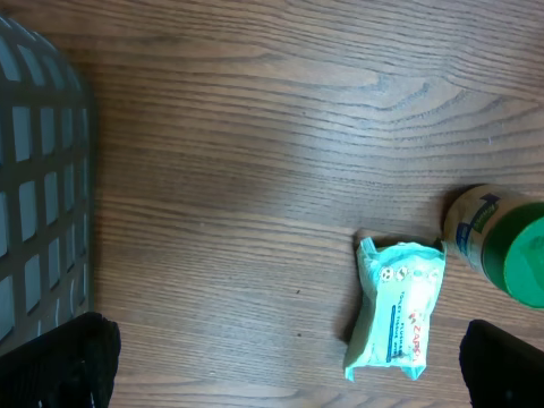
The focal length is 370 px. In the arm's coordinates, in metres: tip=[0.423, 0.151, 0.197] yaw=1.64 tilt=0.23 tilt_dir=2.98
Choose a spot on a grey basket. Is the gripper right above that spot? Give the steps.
Grey basket: at (8, 129)
Going straight down, the gripper lands at: (270, 189)
Gap right in the picture ≈ -0.107 m
Gap up in the picture ≈ 0.050 m
Picture right, in the arm's axes = (cos(yaw), sin(yaw)) = (cos(1.64), sin(1.64)) = (-0.069, 0.998)
Picture up, in the arm's axes = (-sin(yaw), cos(yaw)) = (-0.998, -0.069)
Move = gap right * picture right + gap up * picture up = -0.107 * (-0.069, 0.998) + 0.050 * (-0.998, -0.069) = (-0.043, -0.110) m
Target = tip + move = (0.423, 0.151) + (-0.043, -0.110) = (0.380, 0.041) m
Distance to move = sqrt((-0.043)^2 + (-0.110)^2) = 0.118 m
Lined up (within 0.02 m)? 0.118 >= 0.02, so no
